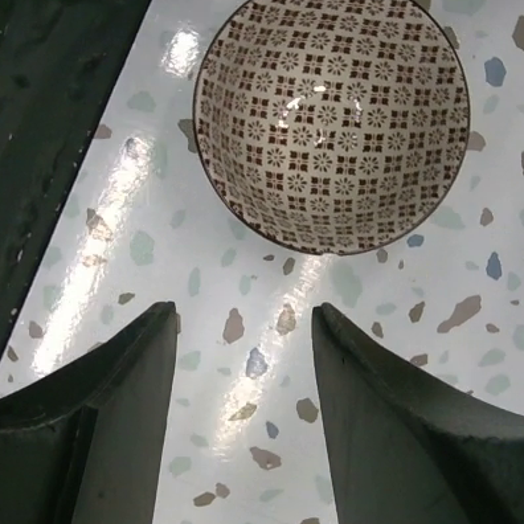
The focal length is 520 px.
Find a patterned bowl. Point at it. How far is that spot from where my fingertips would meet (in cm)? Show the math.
Where the fingertips would meet: pixel (241, 315), depth: about 14.9 cm
Patterned bowl: pixel (332, 114), depth: about 26.6 cm
Ahead = object depth - fingertip depth = 26.6 - 14.9 = 11.7 cm
Right of the fingertips: about 4.6 cm
Down from the fingertips: about -8.9 cm
Total distance = sqrt(ahead^2 + right^2 + down^2) = sqrt(11.7^2 + 4.6^2 + (-8.9)^2) = 15.4 cm
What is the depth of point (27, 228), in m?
0.293
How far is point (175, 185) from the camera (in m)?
0.293
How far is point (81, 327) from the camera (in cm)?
30.3
